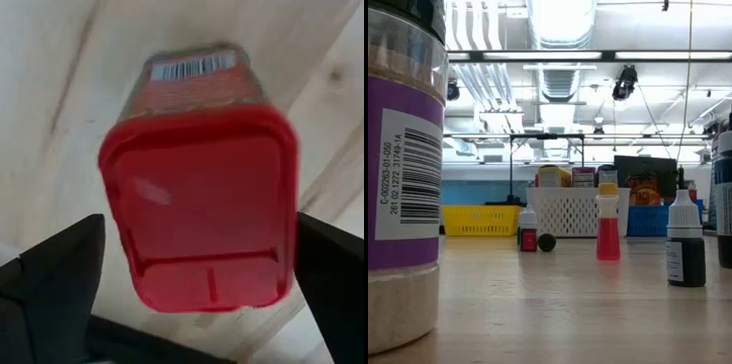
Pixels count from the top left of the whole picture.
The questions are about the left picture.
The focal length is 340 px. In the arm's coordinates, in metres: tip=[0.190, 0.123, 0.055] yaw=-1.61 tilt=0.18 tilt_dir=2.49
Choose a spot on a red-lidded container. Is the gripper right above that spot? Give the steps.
Red-lidded container: pixel (199, 191)
Going straight down, the gripper lands at: (204, 230)
Offset right in the image: about -0.002 m
Offset up in the image: about 0.025 m
Image right, in the arm's axes = (cos(yaw), sin(yaw)) = (cos(-1.61), sin(-1.61)) = (-0.039, -0.999)
Image up, in the arm's axes = (-sin(yaw), cos(yaw)) = (0.999, -0.039)
Move = offset right * image right + offset up * image up = -0.002 * (-0.039, -0.999) + 0.025 * (0.999, -0.039) = (0.025, 0.001) m
New position = tip + move = (0.190, 0.123) + (0.025, 0.001) = (0.215, 0.124) m
Distance to move = sqrt(0.025^2 + 0.001^2) = 0.025 m
Lined up (within 0.02 m)? 0.025 >= 0.02, so no
